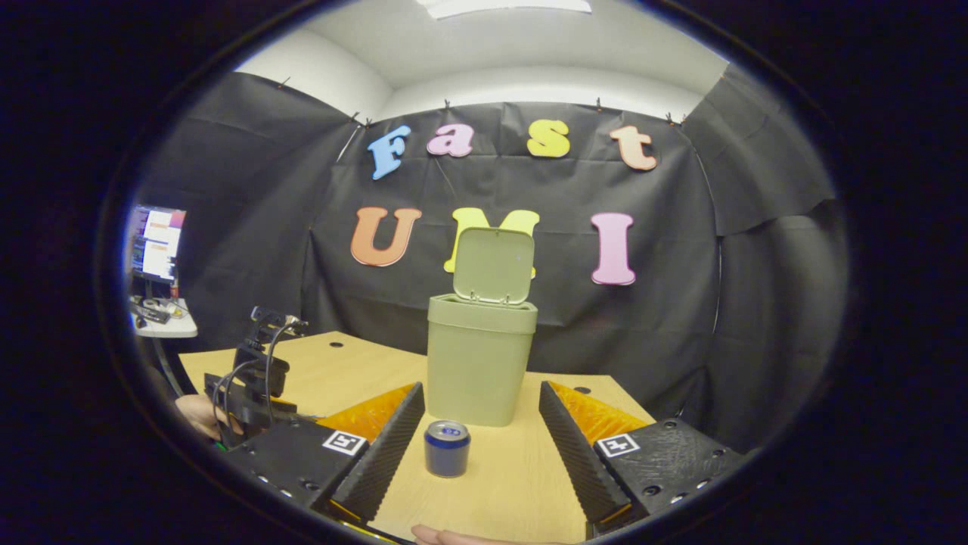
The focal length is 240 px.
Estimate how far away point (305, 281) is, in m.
0.903
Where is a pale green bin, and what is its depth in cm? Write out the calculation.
Position in the image: (482, 319)
Edge pixels: (428, 320), (534, 331)
Size in pixels = √((534 - 428)² + (331 - 320)²) = 107 px
True size ≈ 18.8 cm
Distance from the camera = focal length × true size / size in pixels = 240 × 18.8 / 107 = 42.2 cm
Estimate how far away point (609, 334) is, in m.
0.762
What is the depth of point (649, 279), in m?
0.721
